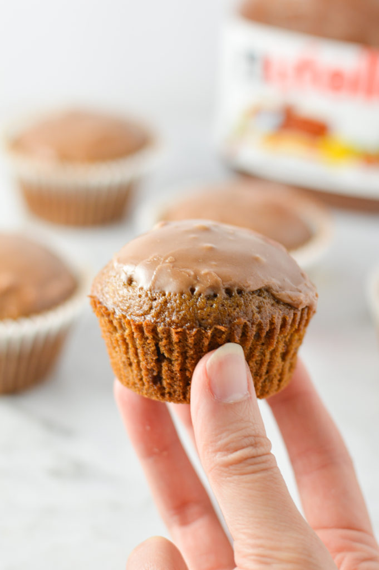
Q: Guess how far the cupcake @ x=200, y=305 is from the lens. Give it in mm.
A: 315 millimetres
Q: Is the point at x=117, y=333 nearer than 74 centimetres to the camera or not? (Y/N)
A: Y
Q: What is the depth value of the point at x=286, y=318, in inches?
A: 12.8 inches
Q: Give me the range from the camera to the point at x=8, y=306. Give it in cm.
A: 44.0 centimetres
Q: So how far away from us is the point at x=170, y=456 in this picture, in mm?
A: 369 millimetres
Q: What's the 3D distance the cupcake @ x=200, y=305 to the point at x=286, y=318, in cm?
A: 2.9 centimetres
